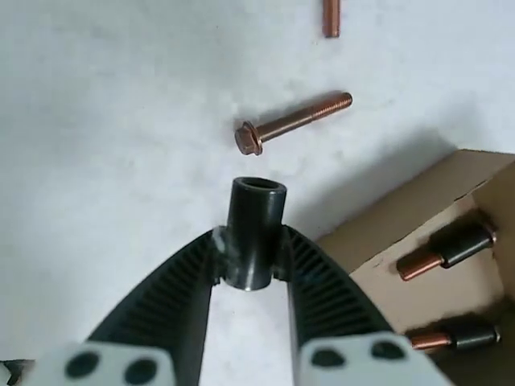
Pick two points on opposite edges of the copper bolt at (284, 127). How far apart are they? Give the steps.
Real span ≈ 8.1 cm
Endpoints: (236, 143), (347, 107)
Span in pixels = sqrt((347 - 236)^2 + (143 - 107)^2) = 117 px
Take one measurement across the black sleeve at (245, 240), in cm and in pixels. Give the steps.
Real span ≈ 4.1 cm
Endpoints: (235, 287), (259, 178)
Span in pixels = sqrt((259 - 235)^2 + (287 - 178)^2) = 112 px
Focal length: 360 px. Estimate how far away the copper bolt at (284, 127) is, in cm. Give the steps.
Distance = focal length * real span / span in pixels = 360 * 8.1 / 117 = 24.9 cm
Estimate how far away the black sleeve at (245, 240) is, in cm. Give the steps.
Distance = focal length * real span / span in pixels = 360 * 4.1 / 112 = 13.2 cm
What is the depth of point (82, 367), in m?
0.073
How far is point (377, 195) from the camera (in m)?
0.278
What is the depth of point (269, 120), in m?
0.238
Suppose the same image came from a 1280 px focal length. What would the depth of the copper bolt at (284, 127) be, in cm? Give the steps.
Distance = focal length * real span / span in pixels = 1280 * 8.1 / 117 = 88.6 cm
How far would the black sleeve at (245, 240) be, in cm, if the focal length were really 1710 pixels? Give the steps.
Distance = focal length * real span / span in pixels = 1710 * 4.1 / 112 = 62.6 cm
